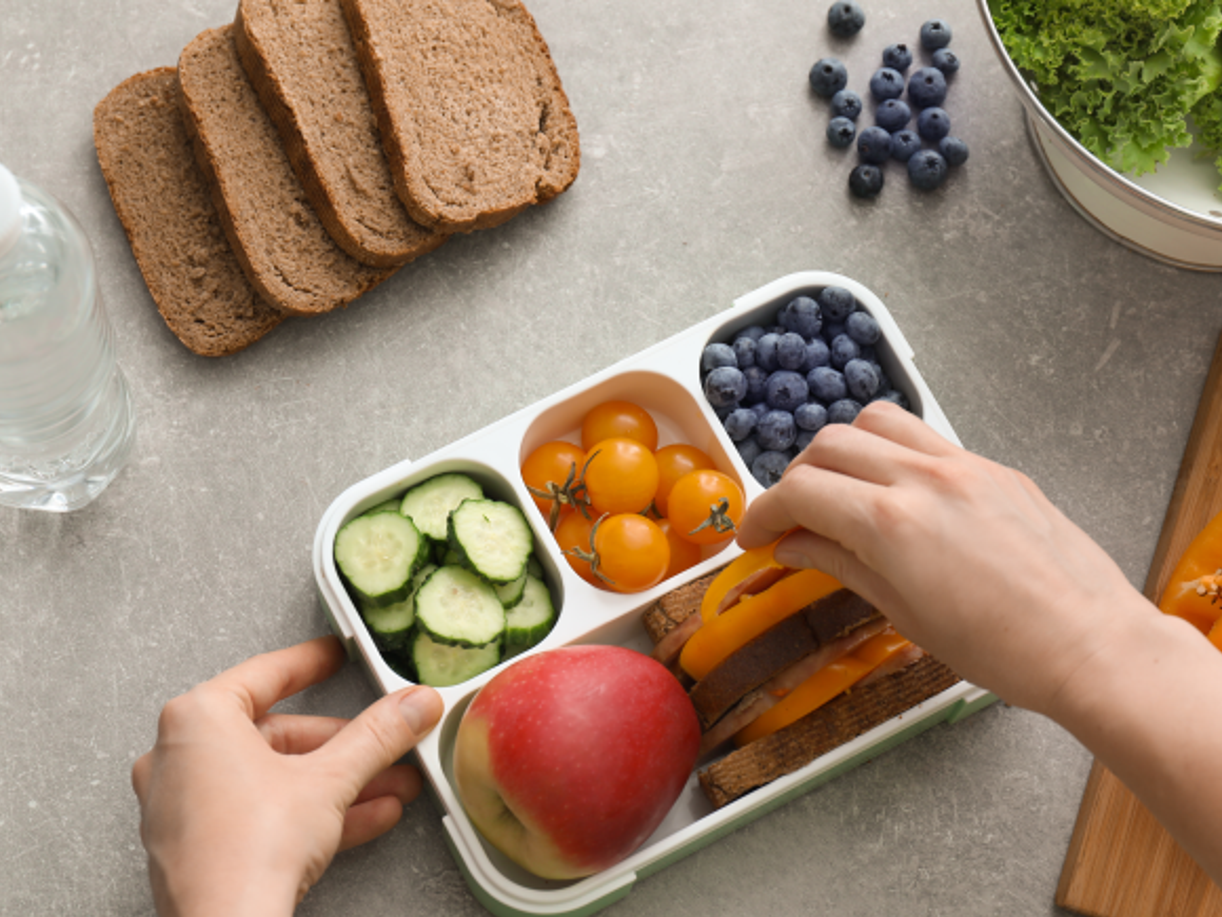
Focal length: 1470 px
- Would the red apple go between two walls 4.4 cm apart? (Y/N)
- N
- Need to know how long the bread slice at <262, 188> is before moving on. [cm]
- about 10.2 cm
